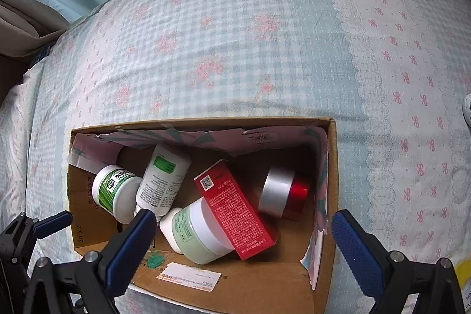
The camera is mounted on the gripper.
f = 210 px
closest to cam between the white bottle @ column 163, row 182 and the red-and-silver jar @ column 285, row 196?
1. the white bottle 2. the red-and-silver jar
2
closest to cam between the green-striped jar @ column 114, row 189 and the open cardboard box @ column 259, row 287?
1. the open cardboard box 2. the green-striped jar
1
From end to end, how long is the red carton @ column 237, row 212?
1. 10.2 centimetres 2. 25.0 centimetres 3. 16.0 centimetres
1
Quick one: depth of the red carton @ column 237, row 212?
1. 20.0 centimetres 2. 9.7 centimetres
1
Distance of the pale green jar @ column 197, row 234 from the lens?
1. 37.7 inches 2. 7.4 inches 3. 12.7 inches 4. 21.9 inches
2
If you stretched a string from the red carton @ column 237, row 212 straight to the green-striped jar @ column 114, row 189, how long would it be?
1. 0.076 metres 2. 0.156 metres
2
